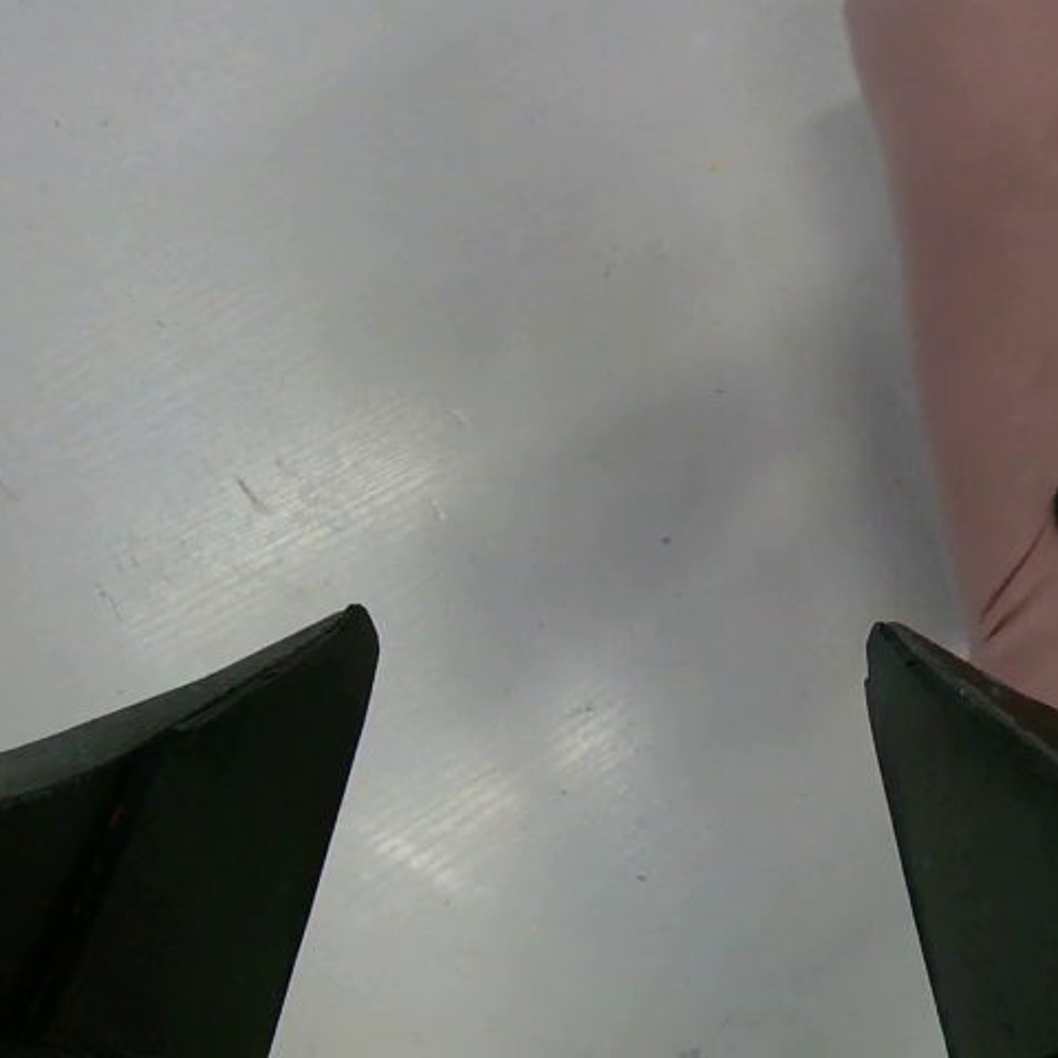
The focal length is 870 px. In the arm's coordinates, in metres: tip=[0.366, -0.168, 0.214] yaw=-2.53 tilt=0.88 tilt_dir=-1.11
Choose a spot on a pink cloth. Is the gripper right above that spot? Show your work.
Pink cloth: pixel (1048, 177)
Where the gripper would land: (550, 570)
Gap right in the image ≈ 0.111 m
Gap up in the image ≈ 0.106 m
Image right, in the arm's axes = (cos(yaw), sin(yaw)) = (cos(-2.53), sin(-2.53)) = (-0.819, -0.574)
Image up, in the arm's axes = (-sin(yaw), cos(yaw)) = (0.574, -0.819)
Move = gap right * image right + gap up * image up = 0.111 * (-0.819, -0.574) + 0.106 * (0.574, -0.819) = (-0.030, -0.151) m
New position = tip + move = (0.366, -0.168) + (-0.030, -0.151) = (0.336, -0.319) m
Length of the move = sqrt((-0.030)^2 + (-0.151)^2) = 0.154 m
Lined up (within 0.02 m)? 0.154 >= 0.02, so no
